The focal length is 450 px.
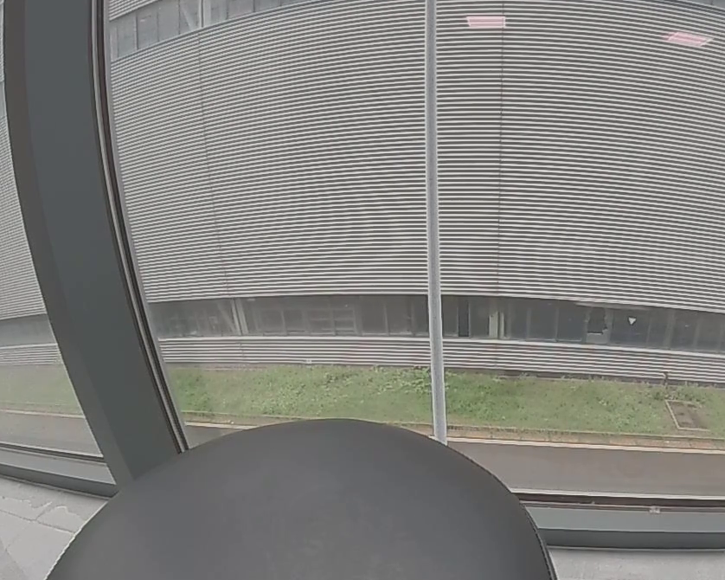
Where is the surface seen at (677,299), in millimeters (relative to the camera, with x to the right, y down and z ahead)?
(472, -11, 582)

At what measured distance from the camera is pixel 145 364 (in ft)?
2.82

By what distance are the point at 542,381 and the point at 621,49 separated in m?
0.51

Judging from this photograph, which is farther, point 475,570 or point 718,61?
point 718,61

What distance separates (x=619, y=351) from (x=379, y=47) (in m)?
0.58

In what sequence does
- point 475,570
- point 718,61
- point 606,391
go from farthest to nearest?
point 606,391 → point 718,61 → point 475,570

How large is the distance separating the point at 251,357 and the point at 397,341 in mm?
281

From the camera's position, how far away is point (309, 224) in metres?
0.73

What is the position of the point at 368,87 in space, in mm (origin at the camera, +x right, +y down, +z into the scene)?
(0, -292, 656)

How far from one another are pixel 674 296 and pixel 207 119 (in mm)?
780

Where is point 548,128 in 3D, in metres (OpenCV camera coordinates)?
(0.243, -0.235, 0.593)

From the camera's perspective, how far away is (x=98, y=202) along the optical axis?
2.545ft

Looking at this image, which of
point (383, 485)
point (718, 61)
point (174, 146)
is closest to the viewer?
point (383, 485)

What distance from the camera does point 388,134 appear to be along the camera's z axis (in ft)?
2.18

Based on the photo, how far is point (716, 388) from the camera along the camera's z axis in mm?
585

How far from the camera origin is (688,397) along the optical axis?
0.61 meters

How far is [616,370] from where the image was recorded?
0.64 metres

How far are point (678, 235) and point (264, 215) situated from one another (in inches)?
24.98

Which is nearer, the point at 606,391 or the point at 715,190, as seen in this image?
the point at 715,190

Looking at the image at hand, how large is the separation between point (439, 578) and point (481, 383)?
559 mm

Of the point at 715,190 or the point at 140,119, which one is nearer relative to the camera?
the point at 715,190

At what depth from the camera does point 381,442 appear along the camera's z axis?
29.9 centimetres

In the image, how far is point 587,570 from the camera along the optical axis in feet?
1.93
